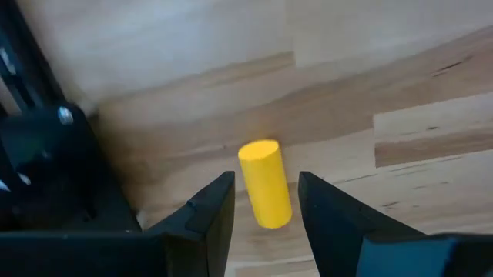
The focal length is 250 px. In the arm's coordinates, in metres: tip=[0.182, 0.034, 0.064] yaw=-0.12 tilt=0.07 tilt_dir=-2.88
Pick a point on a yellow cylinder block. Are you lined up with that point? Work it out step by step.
Yellow cylinder block: pixel (265, 183)
Spot straight below the gripper: (269, 122)
Offset right in the image ≈ -0.003 m
Offset up in the image ≈ -0.036 m
Image right, in the arm's axes = (cos(yaw), sin(yaw)) = (cos(-0.12), sin(-0.12)) = (0.993, -0.120)
Image up, in the arm's axes = (-sin(yaw), cos(yaw)) = (0.120, 0.993)
Move = offset right × image right + offset up × image up = -0.003 × (0.993, -0.120) + (-0.036) × (0.120, 0.993) = (-0.007, -0.035) m
Goal = tip + move = (0.182, 0.034) + (-0.007, -0.035) = (0.175, -0.001) m
Length of the move = √((-0.007)² + (-0.035)²) = 0.036 m
Lined up (within 0.02 m)? 0.036 ≥ 0.02, so no
